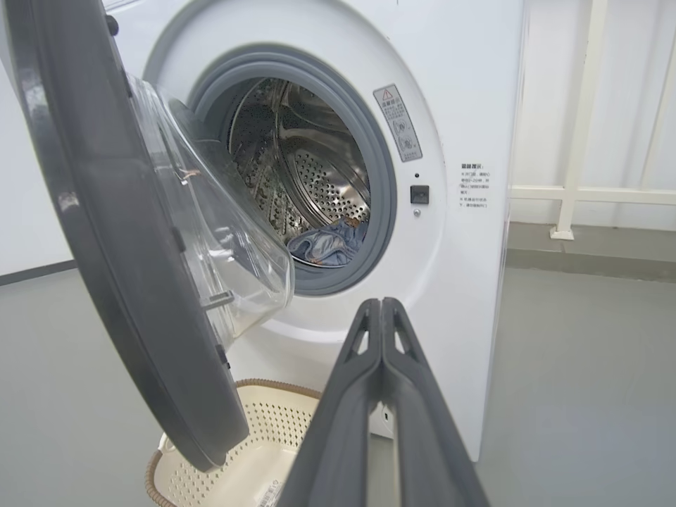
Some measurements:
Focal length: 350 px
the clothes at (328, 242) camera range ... 60.5 cm
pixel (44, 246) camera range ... 145.8 cm
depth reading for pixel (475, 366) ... 41.8 cm
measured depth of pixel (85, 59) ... 16.0 cm
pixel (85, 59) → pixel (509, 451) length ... 67.3 cm
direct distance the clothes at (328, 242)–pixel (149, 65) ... 34.6 cm
